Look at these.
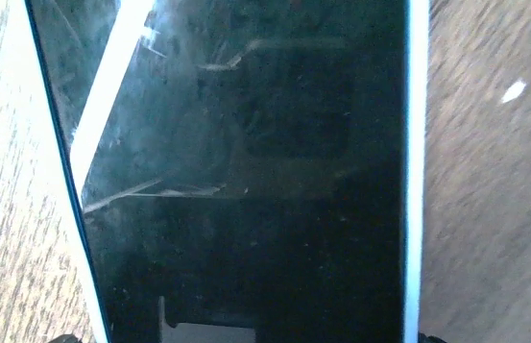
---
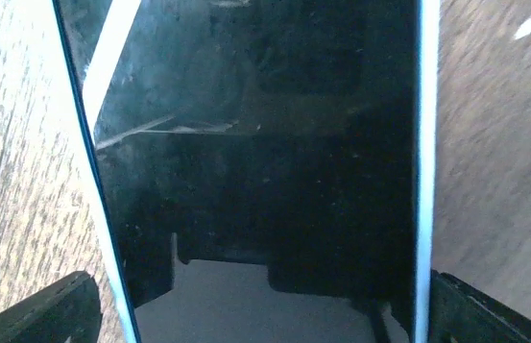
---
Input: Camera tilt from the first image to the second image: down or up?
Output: down
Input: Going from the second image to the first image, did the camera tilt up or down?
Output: up
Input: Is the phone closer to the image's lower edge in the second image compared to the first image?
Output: no
